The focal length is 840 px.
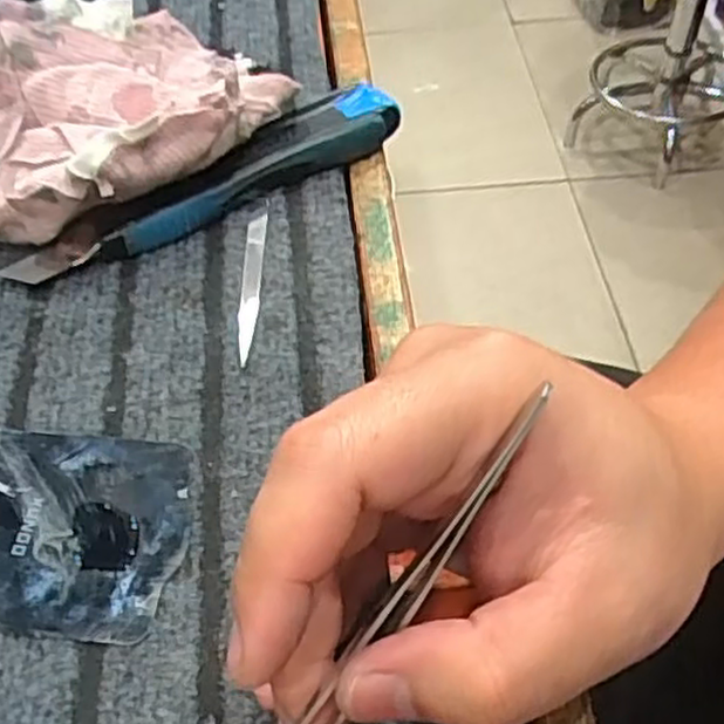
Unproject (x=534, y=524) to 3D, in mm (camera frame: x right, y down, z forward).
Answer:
(37, 36, 180)

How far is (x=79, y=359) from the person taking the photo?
32.2cm

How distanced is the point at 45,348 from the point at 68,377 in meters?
0.020

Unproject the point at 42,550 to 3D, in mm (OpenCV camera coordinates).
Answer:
(-103, 61, 258)

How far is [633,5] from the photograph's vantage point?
7.239 feet

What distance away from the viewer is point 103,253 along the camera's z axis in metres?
0.356

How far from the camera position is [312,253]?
36.5 centimetres

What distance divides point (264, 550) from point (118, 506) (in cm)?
13.0

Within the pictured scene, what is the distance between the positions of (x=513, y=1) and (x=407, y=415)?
2.380 m

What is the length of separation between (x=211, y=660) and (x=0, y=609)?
0.224 ft

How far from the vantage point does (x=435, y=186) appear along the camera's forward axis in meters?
1.764

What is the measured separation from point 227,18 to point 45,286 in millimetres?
224

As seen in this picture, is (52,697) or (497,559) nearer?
(497,559)

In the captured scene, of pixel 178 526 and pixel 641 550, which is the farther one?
pixel 178 526

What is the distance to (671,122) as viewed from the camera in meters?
1.801

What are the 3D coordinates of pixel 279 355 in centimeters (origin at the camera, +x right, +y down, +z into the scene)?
(-3.2, 0.0, 32.4)

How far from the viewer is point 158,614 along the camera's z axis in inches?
9.58

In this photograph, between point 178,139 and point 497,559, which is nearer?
point 497,559

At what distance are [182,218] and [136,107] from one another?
70mm

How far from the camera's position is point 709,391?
0.836 ft

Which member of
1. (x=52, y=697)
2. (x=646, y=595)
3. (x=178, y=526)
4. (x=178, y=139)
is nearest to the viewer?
(x=646, y=595)

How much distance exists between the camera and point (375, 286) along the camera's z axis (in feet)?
1.166

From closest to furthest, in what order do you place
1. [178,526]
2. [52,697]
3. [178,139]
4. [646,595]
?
1. [646,595]
2. [52,697]
3. [178,526]
4. [178,139]
